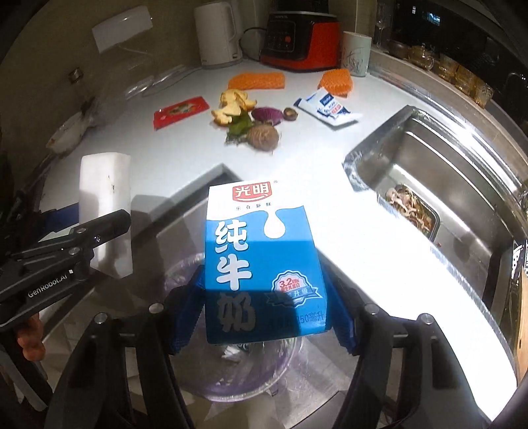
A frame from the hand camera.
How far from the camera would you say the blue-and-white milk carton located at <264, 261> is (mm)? 108 millimeters.
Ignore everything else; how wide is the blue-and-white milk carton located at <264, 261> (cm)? I'd say 6.3 centimeters.
